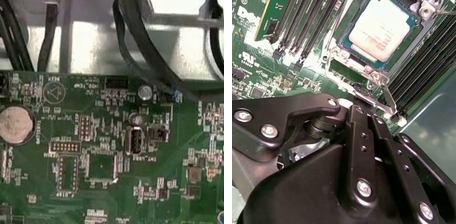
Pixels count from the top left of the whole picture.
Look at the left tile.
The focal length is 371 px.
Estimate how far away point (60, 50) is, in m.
0.222
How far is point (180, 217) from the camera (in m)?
0.201
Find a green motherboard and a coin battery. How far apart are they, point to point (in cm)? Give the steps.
Green motherboard: at (149, 178), depth ≈ 20.3 cm
Coin battery: at (14, 125), depth ≈ 20.0 cm
Difference across the image ≈ 7.9 cm
Depth difference = 20.3 - 20.0 = 0.3 cm
Distance = sqrt(difference across the image^2 + depth difference^2) = sqrt(7.9^2 + 0.3^2) = 7.9 cm
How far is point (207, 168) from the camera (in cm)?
20.2
